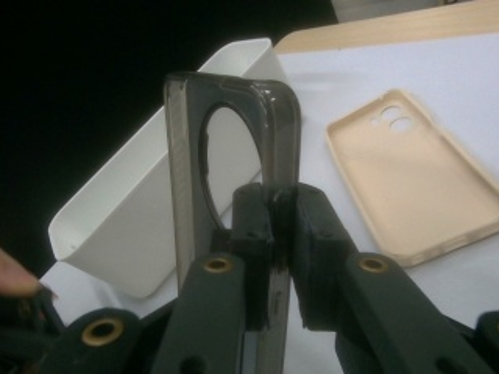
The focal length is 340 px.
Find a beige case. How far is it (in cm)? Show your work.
Position in the image: (434, 204)
Edge pixels: (359, 205), (464, 151)
Apparent span = √((464 - 359)² + (205 - 151)²) = 118 px
Actual span ≈ 8.2 cm
Distance = focal length · actual span / apparent span = 340 · 8.2 / 118 = 23.6 cm
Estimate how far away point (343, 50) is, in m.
0.427
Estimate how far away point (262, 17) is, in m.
1.196
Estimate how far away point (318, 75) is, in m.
0.422
